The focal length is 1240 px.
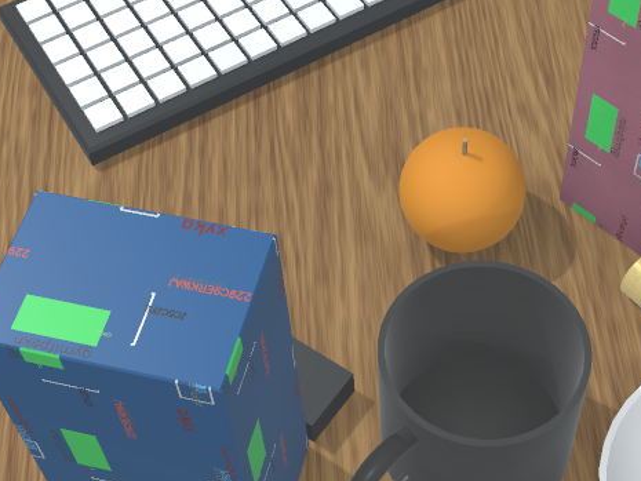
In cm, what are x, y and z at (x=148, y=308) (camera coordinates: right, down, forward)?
(-5.8, 2.3, 41.6)

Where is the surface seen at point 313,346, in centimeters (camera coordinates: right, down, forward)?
(-0.3, 5.1, 60.0)

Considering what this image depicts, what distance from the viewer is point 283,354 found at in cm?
47.8

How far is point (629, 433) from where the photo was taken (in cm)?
53.2

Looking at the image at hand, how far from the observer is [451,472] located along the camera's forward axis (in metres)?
0.500

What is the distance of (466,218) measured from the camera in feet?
1.919

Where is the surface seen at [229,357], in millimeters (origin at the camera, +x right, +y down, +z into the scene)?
(-29, 38, 404)

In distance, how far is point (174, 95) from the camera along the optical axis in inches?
26.68

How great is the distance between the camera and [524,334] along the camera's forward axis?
0.555 m

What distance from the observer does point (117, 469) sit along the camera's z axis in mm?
477

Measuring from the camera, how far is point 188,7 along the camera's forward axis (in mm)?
713

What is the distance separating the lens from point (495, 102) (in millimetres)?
681
